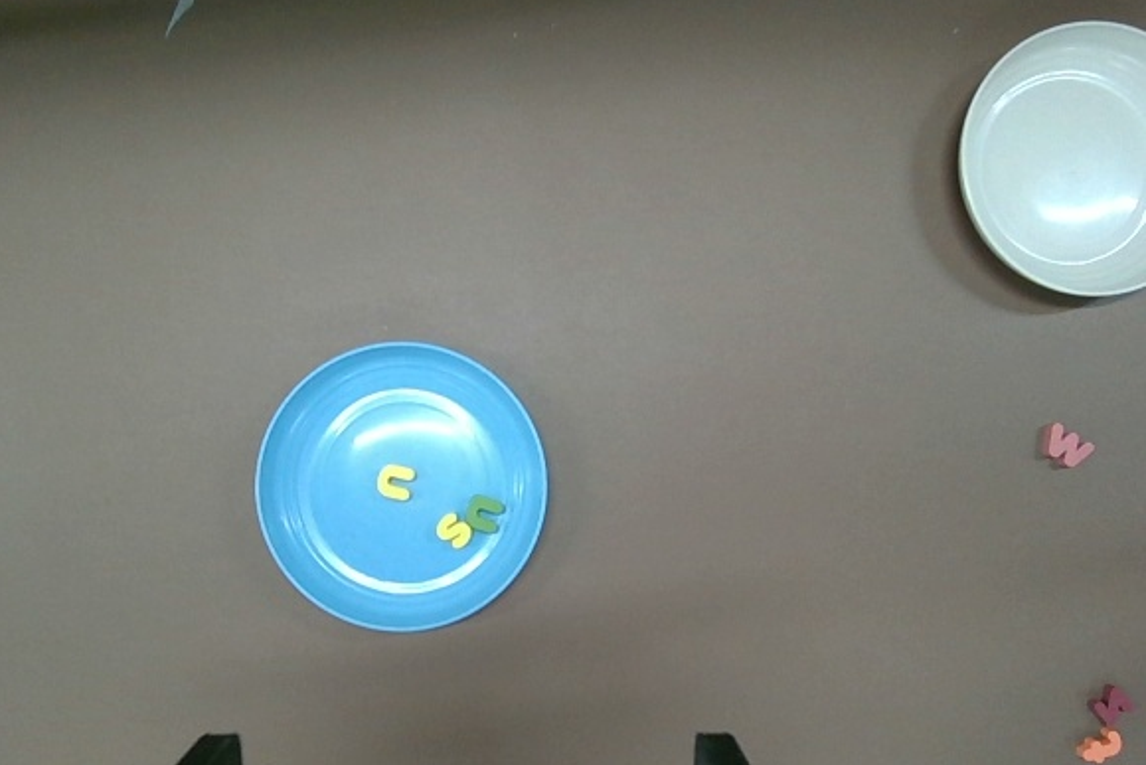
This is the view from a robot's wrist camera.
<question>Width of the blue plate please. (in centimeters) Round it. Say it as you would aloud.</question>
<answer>Twenty centimetres</answer>
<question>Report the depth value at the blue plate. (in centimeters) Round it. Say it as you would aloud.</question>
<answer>Fifty-four centimetres</answer>
